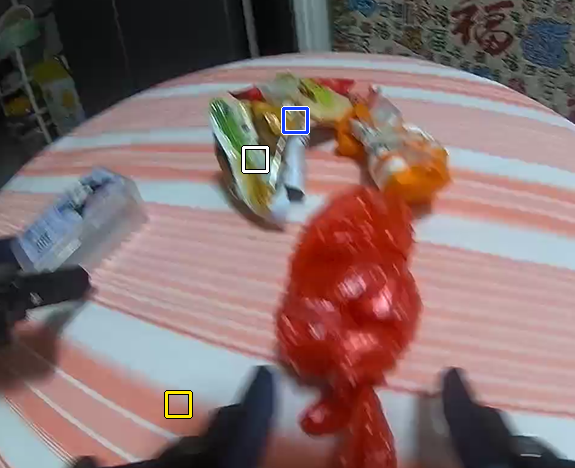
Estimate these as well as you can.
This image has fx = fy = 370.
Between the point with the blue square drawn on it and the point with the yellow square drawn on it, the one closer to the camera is the point with the yellow square drawn on it.
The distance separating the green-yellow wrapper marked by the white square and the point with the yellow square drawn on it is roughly 14 cm.
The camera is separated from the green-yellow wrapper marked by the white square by 22 cm.
